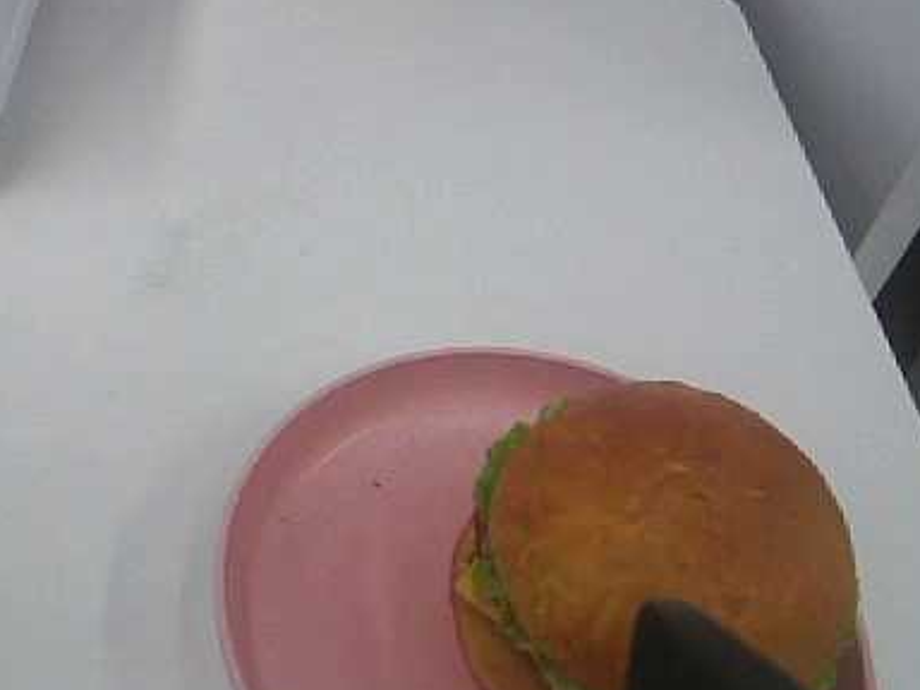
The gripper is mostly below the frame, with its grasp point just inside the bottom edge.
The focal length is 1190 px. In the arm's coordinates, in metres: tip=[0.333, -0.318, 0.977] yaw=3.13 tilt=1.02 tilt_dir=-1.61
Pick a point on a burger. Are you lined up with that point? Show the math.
Burger: pixel (657, 542)
Going straight down, the gripper lands: below the image
Error right in the image ≈ 0.103 m
Error up in the image ≈ 0.103 m
Image right, in the arm's axes = (cos(yaw), sin(yaw)) = (cos(3.13), sin(3.13)) = (-1.000, 0.012)
Image up, in the arm's axes = (-sin(yaw), cos(yaw)) = (-0.012, -1.000)
Move = error right * image right + error up * image up = 0.103 * (-1.000, 0.012) + 0.103 * (-0.012, -1.000) = (-0.104, -0.102) m
Target = tip + move = (0.333, -0.318) + (-0.104, -0.102) = (0.229, -0.420) m
Distance to move = sqrt((-0.104)^2 + (-0.102)^2) = 0.146 m
Lined up (within 0.02 m)? 0.146 >= 0.02, so no
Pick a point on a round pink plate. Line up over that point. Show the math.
Round pink plate: pixel (339, 602)
Going straight down, the gripper lands: below the image
Error right in the image ≈ 0.031 m
Error up in the image ≈ 0.129 m
Image right, in the arm's axes = (cos(yaw), sin(yaw)) = (cos(3.13), sin(3.13)) = (-1.000, 0.012)
Image up, in the arm's axes = (-sin(yaw), cos(yaw)) = (-0.012, -1.000)
Move = error right * image right + error up * image up = 0.031 * (-1.000, 0.012) + 0.129 * (-0.012, -1.000) = (-0.033, -0.129) m
Target = tip + move = (0.333, -0.318) + (-0.033, -0.129) = (0.300, -0.447) m
Distance to move = sqrt((-0.033)^2 + (-0.129)^2) = 0.133 m
Already lined up (within 0.02 m)? 0.133 >= 0.02, so no
